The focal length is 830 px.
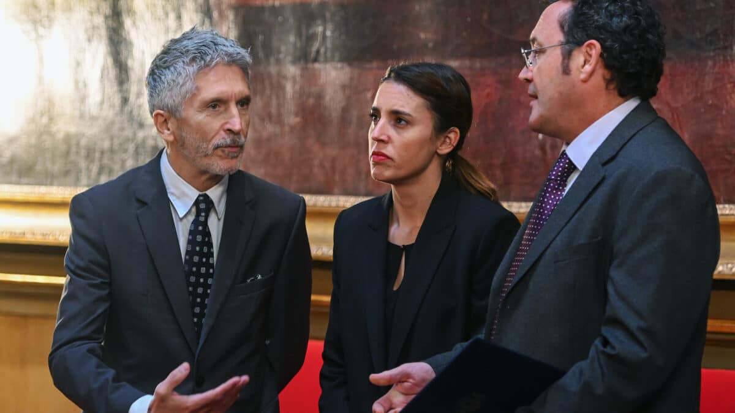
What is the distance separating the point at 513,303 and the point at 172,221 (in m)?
1.13

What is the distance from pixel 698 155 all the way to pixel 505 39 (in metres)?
0.91

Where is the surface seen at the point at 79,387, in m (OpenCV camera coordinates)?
(-0.83, 0.52, 2.38)

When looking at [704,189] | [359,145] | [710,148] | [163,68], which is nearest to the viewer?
[704,189]

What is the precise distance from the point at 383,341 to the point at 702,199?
119cm

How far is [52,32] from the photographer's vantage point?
4227 millimetres

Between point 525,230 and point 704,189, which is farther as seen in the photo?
point 525,230

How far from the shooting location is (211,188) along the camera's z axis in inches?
106

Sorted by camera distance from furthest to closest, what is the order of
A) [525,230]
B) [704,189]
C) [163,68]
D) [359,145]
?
[359,145]
[163,68]
[525,230]
[704,189]

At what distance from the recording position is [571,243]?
6.30 feet

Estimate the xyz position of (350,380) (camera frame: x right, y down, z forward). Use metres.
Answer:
(-0.06, 0.57, 2.72)

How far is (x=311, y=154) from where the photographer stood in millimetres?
3855

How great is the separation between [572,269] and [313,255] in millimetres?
1992

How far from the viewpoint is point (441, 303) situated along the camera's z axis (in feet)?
8.64

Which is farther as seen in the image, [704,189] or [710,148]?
[710,148]

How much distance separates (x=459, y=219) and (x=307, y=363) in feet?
3.62

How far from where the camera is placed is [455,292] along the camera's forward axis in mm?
2635

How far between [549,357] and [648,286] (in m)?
0.32

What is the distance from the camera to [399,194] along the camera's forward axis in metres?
2.85

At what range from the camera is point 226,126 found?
8.63 feet

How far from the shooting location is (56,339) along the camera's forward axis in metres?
2.47

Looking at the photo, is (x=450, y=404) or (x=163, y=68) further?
(x=163, y=68)

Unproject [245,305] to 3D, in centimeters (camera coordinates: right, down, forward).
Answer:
(-38, 31, 258)
